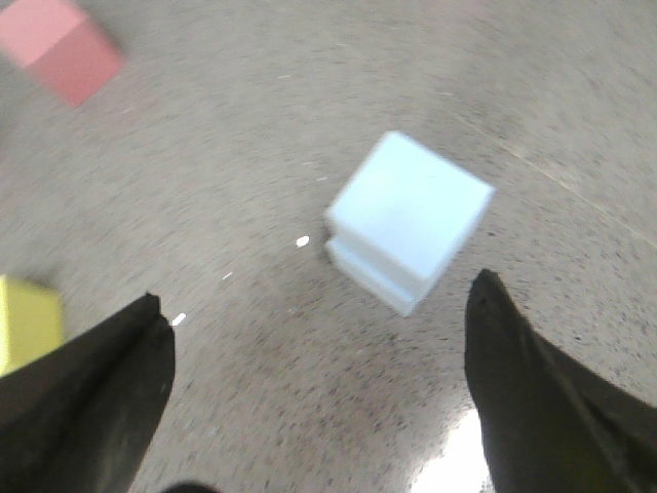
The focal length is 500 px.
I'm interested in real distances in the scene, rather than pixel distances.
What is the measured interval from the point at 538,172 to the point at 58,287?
1.203ft

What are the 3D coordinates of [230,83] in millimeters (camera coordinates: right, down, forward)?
(-83, -117, 423)

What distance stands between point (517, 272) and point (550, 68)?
167 mm

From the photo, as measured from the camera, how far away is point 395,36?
419 mm

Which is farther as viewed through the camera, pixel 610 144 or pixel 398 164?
pixel 610 144

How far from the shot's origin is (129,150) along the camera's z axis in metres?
0.41

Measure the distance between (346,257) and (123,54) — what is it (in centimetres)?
28.9

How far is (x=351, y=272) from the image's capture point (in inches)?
13.46

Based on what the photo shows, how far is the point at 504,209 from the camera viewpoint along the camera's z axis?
14.29 inches

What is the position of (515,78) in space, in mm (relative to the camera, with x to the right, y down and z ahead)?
(145, -113, 395)

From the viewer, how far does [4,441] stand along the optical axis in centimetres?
6.0

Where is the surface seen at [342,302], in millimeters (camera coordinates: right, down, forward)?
(9, 55, 353)

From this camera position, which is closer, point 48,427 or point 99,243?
point 48,427

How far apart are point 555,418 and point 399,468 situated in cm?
26.9

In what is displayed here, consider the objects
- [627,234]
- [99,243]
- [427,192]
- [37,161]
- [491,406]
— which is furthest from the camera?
[37,161]

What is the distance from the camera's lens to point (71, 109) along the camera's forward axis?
0.43 meters

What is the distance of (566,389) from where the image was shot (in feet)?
0.25

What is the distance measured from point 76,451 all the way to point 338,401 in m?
0.28

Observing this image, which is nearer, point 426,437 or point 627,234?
point 426,437

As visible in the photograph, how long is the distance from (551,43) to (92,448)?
42.4 cm

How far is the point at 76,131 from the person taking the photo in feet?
1.39

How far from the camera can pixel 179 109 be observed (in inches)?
16.54

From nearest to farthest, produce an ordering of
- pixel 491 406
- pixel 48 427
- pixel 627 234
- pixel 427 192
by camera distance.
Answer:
pixel 48 427 → pixel 491 406 → pixel 427 192 → pixel 627 234
